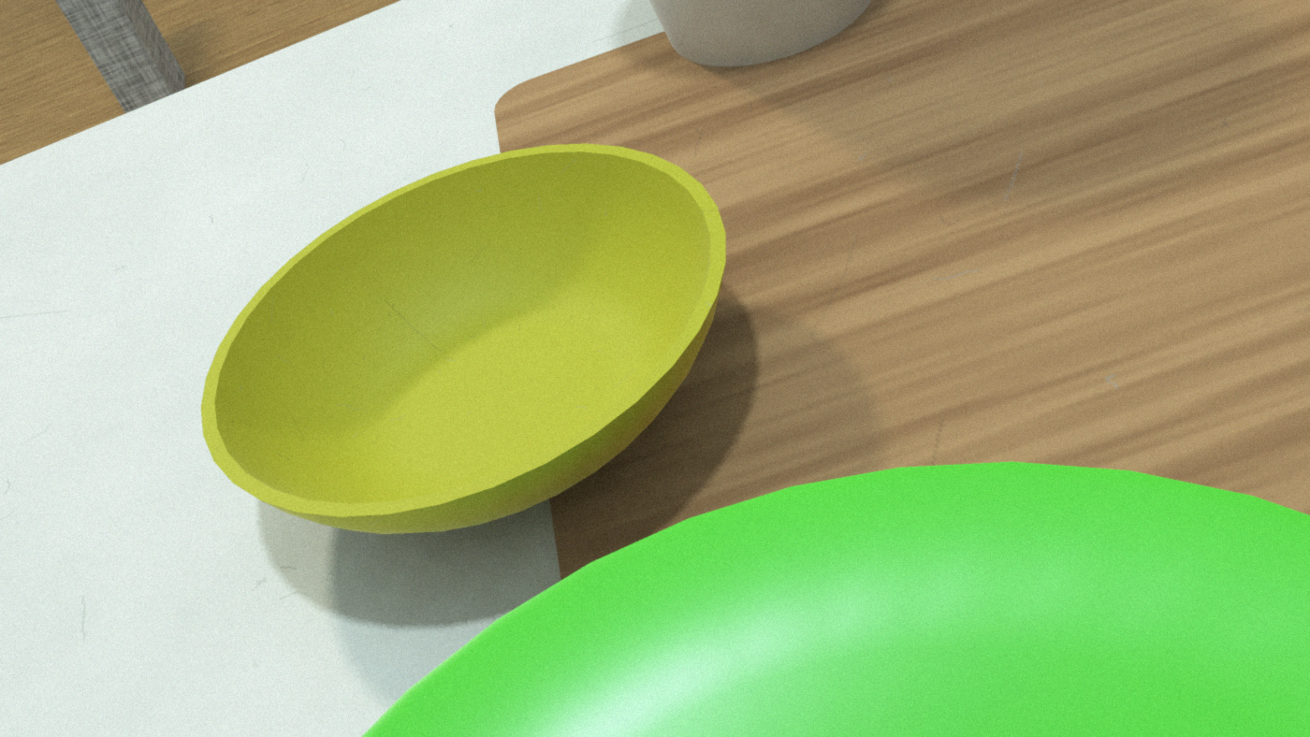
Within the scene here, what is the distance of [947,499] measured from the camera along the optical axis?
22.4 centimetres

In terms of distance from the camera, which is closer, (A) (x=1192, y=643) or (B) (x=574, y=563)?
(A) (x=1192, y=643)

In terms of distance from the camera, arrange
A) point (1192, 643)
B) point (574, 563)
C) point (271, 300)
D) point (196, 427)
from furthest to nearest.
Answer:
point (196, 427), point (271, 300), point (574, 563), point (1192, 643)

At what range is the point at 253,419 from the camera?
0.955ft

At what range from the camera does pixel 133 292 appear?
1.284ft

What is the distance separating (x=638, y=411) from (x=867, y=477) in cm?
4.3

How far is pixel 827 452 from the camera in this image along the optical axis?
0.872 feet

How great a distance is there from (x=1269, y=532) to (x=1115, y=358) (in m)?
0.065

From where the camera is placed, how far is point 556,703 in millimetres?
222

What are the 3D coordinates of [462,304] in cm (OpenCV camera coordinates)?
(-4.3, -1.4, 32.5)

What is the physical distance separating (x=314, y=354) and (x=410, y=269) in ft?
0.098

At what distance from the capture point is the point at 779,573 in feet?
0.744

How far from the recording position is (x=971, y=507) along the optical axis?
22.2 cm

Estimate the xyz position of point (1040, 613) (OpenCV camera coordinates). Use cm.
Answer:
(5.7, 3.6, 21.1)

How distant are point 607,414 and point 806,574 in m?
0.045

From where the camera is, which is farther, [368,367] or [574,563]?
[368,367]

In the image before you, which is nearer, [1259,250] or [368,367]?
[1259,250]

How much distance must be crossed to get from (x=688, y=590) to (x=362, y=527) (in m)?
0.062

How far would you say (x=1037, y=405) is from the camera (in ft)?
0.850

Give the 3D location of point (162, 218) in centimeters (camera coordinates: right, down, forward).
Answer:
(-14.4, -4.4, 41.9)

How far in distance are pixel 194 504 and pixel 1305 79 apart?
256 millimetres

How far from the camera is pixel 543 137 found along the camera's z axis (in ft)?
1.264

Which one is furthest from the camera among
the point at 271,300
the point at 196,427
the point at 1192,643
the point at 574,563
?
the point at 196,427
